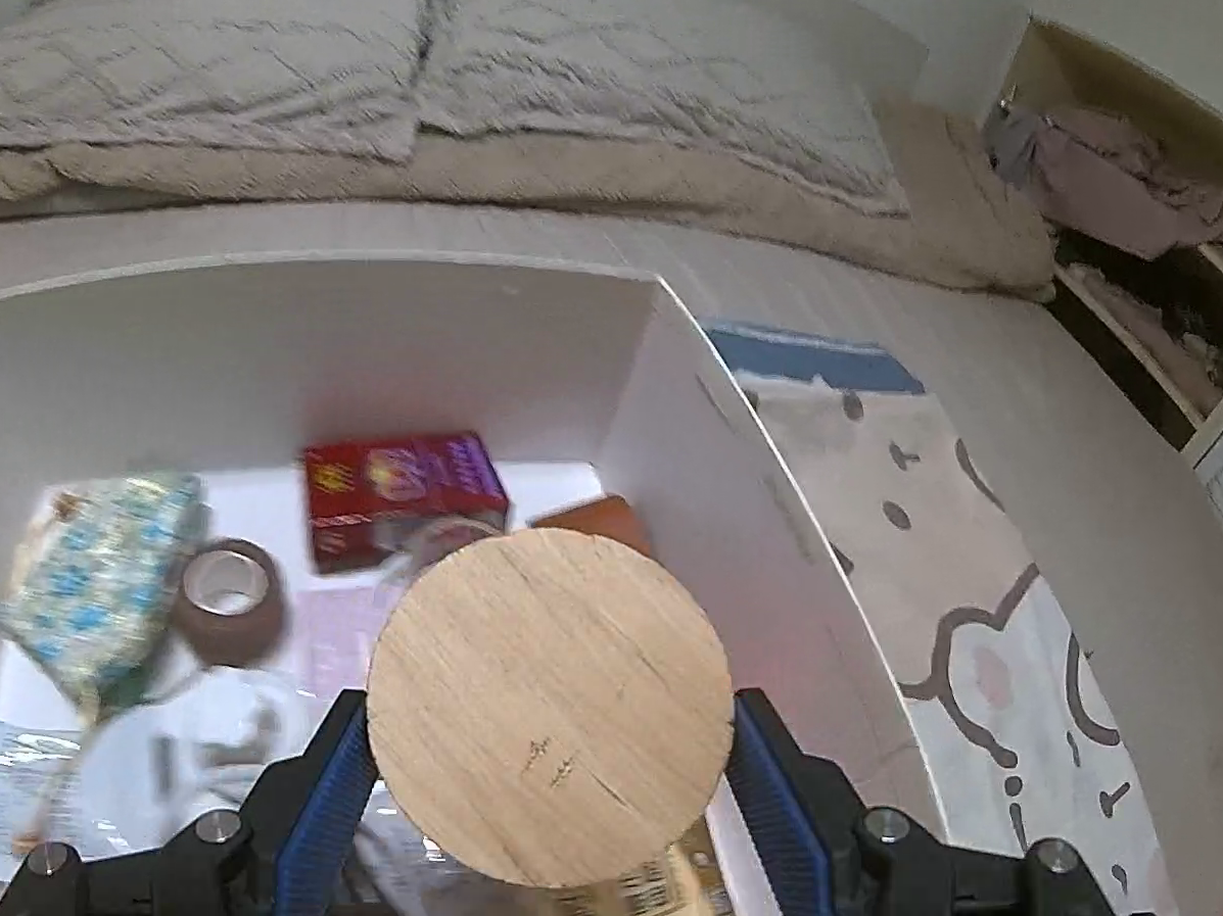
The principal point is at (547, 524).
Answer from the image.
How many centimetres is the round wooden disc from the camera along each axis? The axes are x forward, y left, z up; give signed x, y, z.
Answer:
[10.3, -0.1, -2.8]
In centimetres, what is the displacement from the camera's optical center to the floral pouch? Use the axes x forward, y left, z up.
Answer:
[21.2, 18.6, -1.5]
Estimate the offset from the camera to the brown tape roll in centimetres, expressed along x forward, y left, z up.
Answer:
[21.2, 11.6, -2.3]
